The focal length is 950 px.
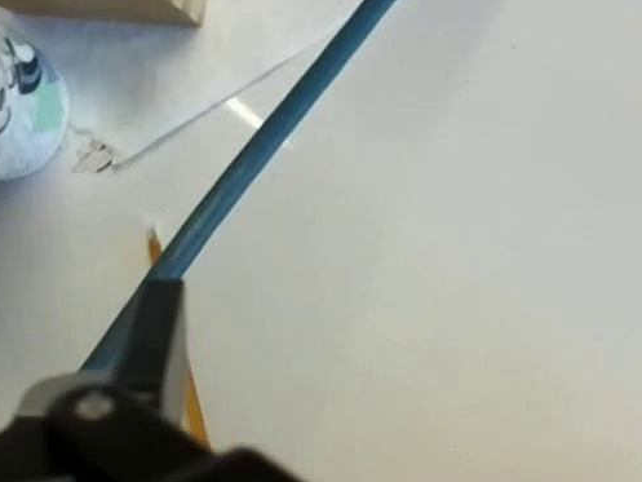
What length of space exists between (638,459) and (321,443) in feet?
0.385

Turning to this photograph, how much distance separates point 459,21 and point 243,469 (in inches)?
11.94

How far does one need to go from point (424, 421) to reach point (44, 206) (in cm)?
18.3

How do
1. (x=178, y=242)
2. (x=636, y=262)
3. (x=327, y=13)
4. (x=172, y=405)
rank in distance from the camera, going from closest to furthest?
(x=172, y=405), (x=178, y=242), (x=636, y=262), (x=327, y=13)

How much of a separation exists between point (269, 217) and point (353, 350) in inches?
2.48

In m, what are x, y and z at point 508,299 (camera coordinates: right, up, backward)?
(0.071, -0.022, -0.365)

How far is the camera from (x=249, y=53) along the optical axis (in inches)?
15.22

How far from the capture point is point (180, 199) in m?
0.390

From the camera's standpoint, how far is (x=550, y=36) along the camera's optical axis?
1.199 ft

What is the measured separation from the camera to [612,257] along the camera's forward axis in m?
0.359

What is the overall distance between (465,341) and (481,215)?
0.160 feet

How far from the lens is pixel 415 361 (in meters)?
0.371

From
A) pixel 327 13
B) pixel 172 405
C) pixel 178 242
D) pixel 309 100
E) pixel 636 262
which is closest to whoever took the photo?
pixel 172 405

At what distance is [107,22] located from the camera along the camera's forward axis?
1.304 feet

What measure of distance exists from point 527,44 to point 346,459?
0.175 metres

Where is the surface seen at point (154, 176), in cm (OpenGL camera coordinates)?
(-7.0, 2.7, -39.3)

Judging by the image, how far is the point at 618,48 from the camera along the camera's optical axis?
36.1cm

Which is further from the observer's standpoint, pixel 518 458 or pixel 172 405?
pixel 518 458

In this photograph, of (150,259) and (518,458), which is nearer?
(518,458)

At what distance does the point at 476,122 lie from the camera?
0.370m

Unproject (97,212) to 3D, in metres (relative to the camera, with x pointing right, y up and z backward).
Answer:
(-0.095, 0.012, -0.397)

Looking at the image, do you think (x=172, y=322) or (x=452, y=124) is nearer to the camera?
(x=172, y=322)

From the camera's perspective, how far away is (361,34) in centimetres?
29.8
